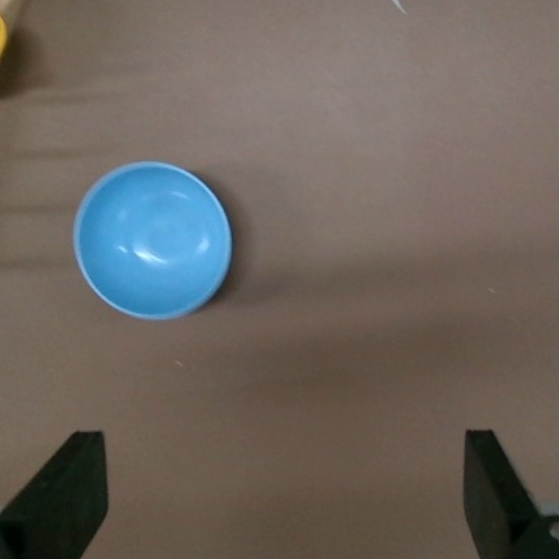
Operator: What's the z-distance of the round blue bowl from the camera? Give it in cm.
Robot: 55.2
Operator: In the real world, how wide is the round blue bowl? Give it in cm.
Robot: 13.5
